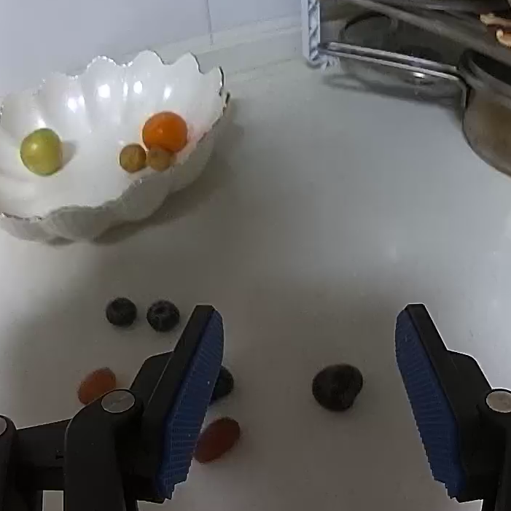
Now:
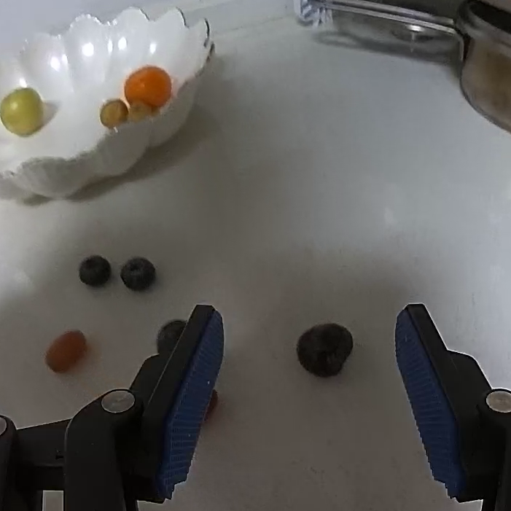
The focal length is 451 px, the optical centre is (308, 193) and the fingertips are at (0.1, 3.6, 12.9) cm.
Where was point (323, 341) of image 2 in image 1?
[336, 380]
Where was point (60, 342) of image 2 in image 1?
[91, 379]
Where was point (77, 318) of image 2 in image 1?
[105, 355]
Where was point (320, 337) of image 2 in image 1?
[333, 377]
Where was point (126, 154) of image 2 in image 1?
[148, 201]
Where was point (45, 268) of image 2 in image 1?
[69, 306]
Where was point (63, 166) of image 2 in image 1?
[90, 214]
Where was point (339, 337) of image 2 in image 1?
[350, 376]
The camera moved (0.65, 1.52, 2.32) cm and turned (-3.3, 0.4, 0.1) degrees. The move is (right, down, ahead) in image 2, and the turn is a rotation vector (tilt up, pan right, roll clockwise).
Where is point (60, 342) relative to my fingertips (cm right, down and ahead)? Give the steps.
In image 1: (91, 379)
Lens distortion: too large to triangulate
Estimated depth ≈ 22.3 cm
Right of the camera ≈ -14.4 cm
Down from the camera ≈ 8.7 cm
Offset = (right, down, depth) - fingertips = (-14.4, 8.7, 22.3) - (0.1, 3.6, 12.9) = (-14.5, 5.1, 9.4) cm
Between the fingers? no
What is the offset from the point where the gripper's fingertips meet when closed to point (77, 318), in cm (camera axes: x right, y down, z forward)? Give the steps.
In image 1: (105, 355)
Lens distortion: too large to triangulate
Estimated depth ≈ 25.1 cm
Right of the camera ≈ -14.7 cm
Down from the camera ≈ 7.9 cm
Offset = (right, down, depth) - fingertips = (-14.7, 7.9, 25.1) - (0.1, 3.6, 12.9) = (-14.8, 4.3, 12.2) cm
Between the fingers? no
